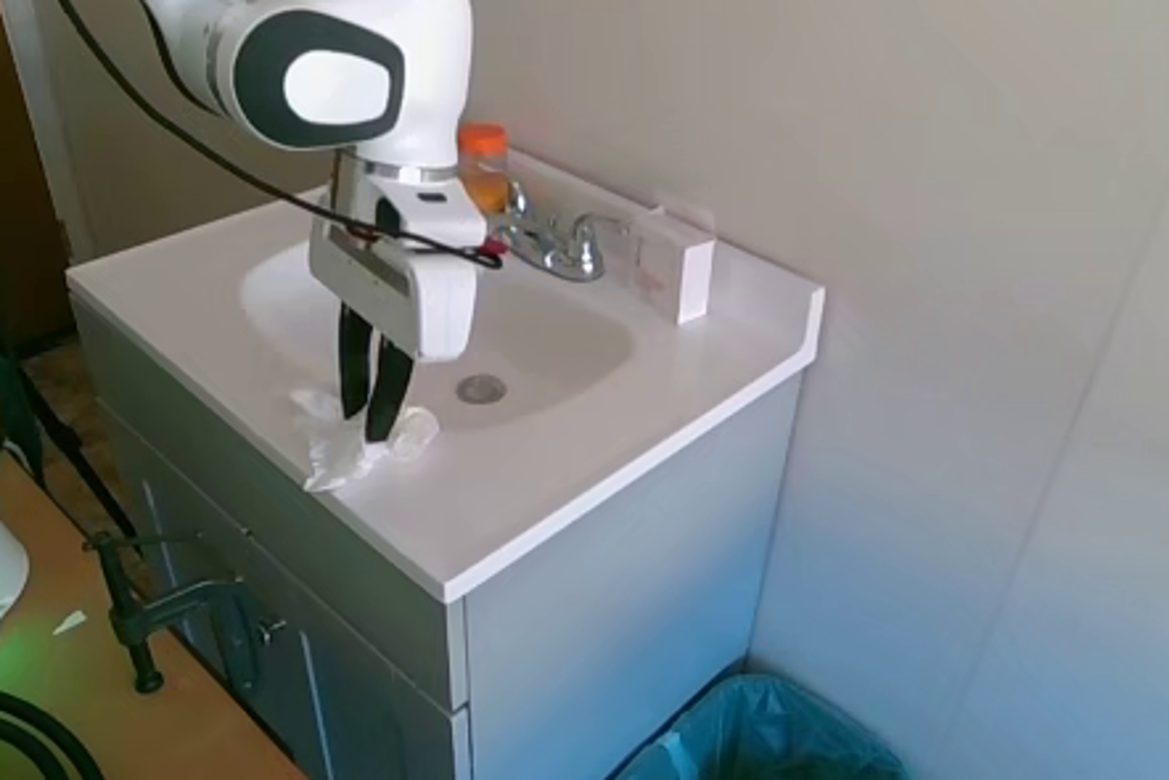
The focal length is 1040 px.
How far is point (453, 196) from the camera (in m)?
0.737
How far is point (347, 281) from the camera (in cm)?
79.9
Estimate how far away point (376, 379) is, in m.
0.789
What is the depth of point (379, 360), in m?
0.783
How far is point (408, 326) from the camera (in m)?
0.728
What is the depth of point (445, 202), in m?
0.725
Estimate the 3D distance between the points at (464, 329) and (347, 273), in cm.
12.7
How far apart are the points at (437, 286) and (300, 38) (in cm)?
17.8
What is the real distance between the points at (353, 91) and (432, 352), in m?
0.181
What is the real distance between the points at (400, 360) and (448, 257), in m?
0.103
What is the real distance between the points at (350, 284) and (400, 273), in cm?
7.6
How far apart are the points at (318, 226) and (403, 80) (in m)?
0.192
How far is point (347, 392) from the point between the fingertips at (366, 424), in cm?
3.1
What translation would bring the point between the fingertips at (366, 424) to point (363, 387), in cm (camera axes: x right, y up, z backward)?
-0.5, 3.0, -1.3
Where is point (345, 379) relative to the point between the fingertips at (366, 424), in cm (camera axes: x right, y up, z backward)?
-1.7, 3.6, 0.0
